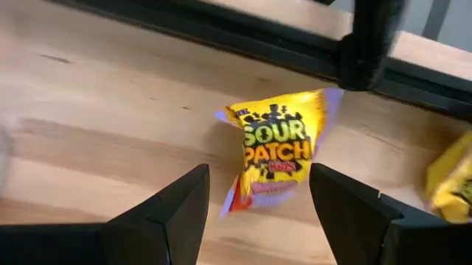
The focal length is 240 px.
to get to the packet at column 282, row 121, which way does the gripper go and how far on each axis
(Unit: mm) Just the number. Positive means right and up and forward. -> (12, 17, 25)
